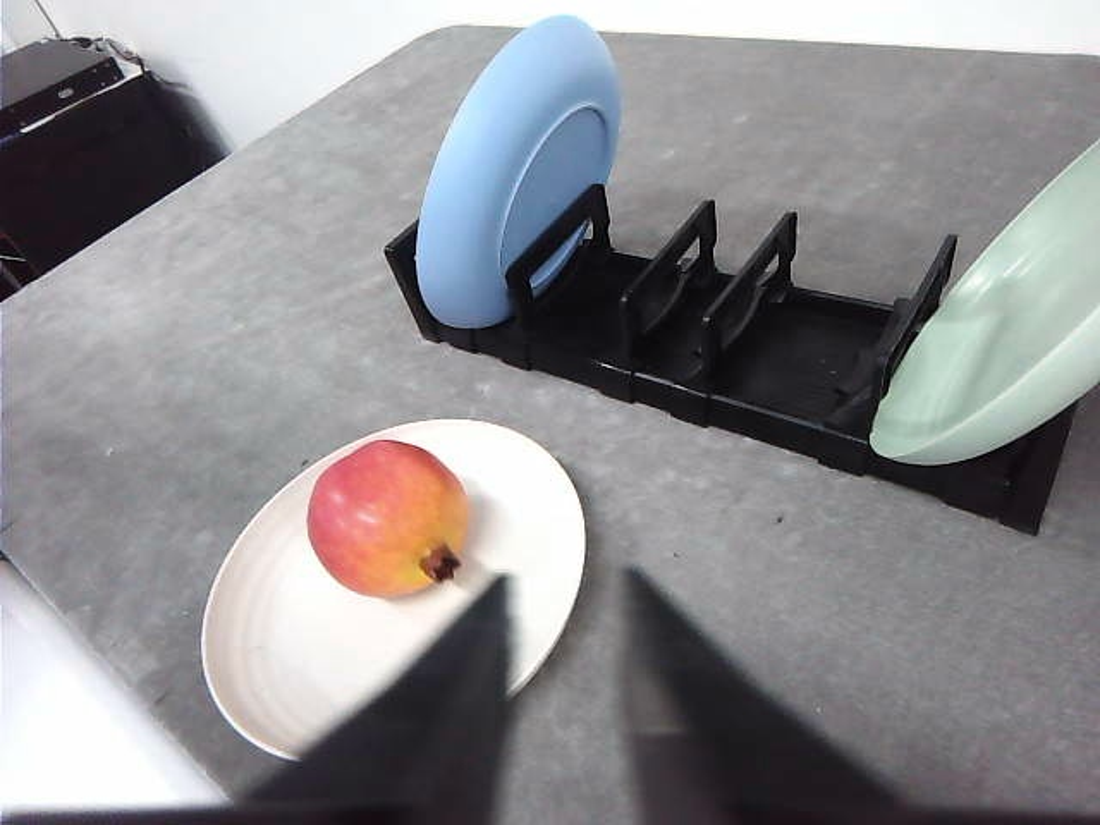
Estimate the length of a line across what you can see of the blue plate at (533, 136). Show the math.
Actual span ~ 18.0 cm
Edges: (422, 294), (603, 44)
Apparent span = sqrt((603 - 422)**2 + (294 - 44)**2) = 309 px
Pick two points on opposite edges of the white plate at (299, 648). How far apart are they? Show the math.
Actual span ~ 20.0 cm
Edges: (202, 635), (582, 521)
Apparent span = sqrt((582 - 202)**2 + (635 - 521)**2) = 397 px
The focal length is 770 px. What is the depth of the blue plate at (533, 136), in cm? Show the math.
Distance = focal length * actual span / apparent span = 770 * 18.0 / 309 = 44.9 cm
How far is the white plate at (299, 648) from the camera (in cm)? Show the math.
Distance = focal length * actual span / apparent span = 770 * 20.0 / 397 = 38.8 cm
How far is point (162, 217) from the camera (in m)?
0.818
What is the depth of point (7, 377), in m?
0.661
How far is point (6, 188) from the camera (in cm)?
141.5
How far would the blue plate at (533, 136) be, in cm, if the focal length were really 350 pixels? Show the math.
Distance = focal length * actual span / apparent span = 350 * 18.0 / 309 = 20.4 cm
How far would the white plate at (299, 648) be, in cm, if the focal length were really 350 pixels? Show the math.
Distance = focal length * actual span / apparent span = 350 * 20.0 / 397 = 17.6 cm
